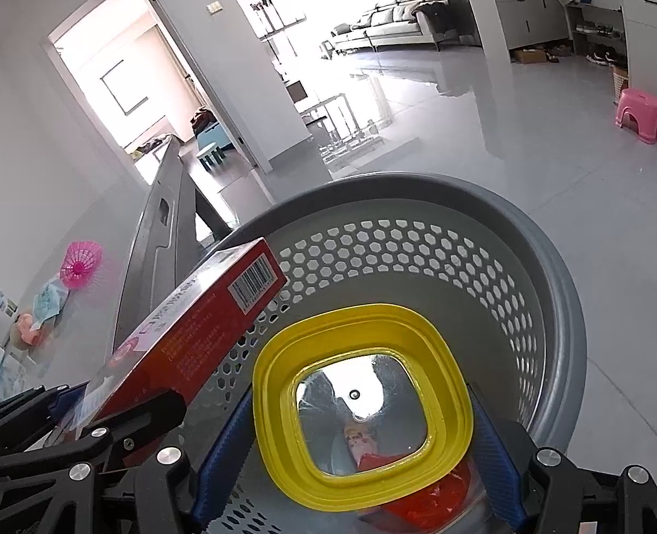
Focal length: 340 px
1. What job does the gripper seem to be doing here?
It seems to be moving a yellow-rimmed container into or out of a grey basket.
2. Figure out whether the point at (578, 370) or the point at (642, 293) is nearer the camera. Reply in plain English.
The point at (578, 370) is closer to the camera.
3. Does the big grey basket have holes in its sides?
Yes, it does.
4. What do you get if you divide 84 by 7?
Dividing 84 by 7 gives 12.
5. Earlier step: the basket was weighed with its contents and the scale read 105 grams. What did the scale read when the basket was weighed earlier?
The scale read 105 grams.
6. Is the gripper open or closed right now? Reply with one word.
Closed
7. How long would a straight line from the point at (530, 202) to the point at (235, 304) be? Reply in plain English.
The distance is about 51 inches.
